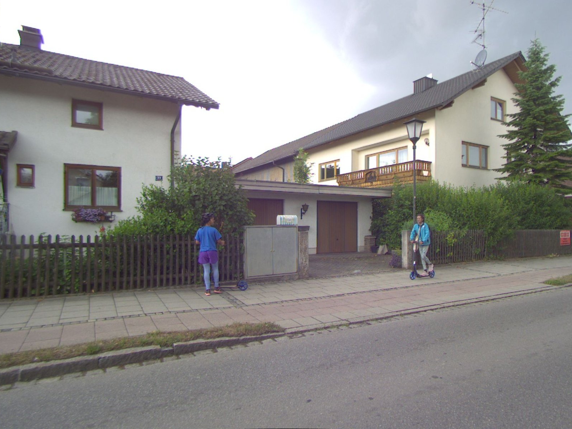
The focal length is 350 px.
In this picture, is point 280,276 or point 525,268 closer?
point 280,276

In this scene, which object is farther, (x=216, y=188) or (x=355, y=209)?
(x=355, y=209)

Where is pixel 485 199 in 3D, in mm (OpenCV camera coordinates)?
(6899, -510, 12121)

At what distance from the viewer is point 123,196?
1059cm

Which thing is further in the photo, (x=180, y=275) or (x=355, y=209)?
(x=355, y=209)

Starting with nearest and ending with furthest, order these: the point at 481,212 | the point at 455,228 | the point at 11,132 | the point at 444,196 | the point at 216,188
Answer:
the point at 216,188 < the point at 11,132 < the point at 455,228 < the point at 481,212 < the point at 444,196

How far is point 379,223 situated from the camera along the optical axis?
16.1 m

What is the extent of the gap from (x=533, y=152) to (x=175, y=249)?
17.9m

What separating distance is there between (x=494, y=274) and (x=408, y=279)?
8.95 feet

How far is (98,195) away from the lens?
1046 centimetres

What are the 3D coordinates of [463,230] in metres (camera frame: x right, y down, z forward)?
(5.70, 0.49, 11.26)

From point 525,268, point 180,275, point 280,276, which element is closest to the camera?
point 180,275

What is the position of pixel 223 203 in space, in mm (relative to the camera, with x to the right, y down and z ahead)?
(-1351, -217, 7610)

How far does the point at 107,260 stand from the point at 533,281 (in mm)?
9439

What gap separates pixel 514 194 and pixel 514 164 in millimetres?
2737

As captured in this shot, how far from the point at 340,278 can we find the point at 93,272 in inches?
205

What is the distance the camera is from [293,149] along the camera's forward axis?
27312mm

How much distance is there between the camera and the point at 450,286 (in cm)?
769

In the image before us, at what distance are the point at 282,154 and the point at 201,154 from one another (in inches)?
848

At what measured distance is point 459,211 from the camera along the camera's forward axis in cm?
1288

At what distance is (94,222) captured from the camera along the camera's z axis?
33.5ft

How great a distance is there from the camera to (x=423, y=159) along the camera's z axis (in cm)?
1762

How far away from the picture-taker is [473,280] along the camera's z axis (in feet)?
27.7
